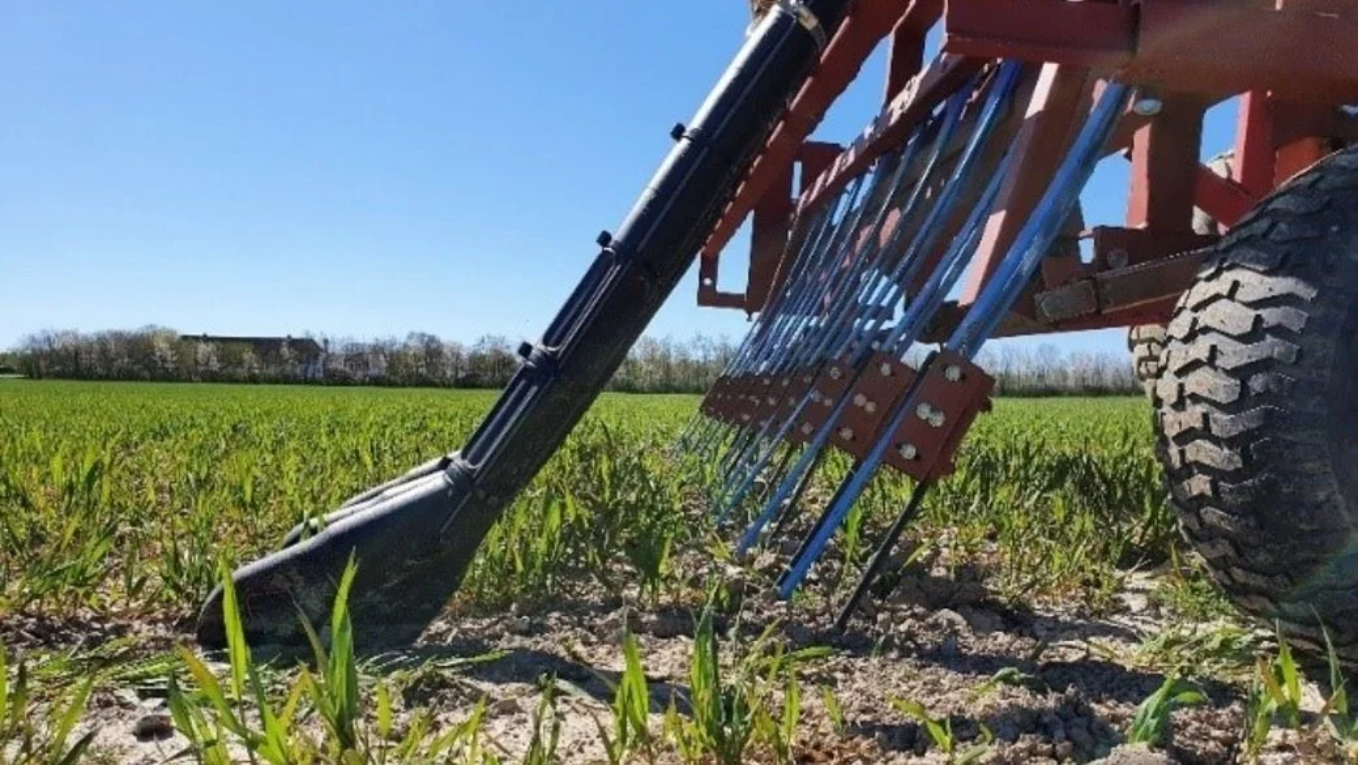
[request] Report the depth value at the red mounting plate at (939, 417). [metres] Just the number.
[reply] 2.01
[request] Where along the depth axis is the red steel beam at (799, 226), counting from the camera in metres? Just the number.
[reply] 3.47
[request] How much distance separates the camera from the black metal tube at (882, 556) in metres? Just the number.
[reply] 2.04
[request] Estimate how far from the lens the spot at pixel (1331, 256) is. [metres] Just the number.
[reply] 1.91
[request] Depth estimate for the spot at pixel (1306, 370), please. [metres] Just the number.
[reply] 1.88
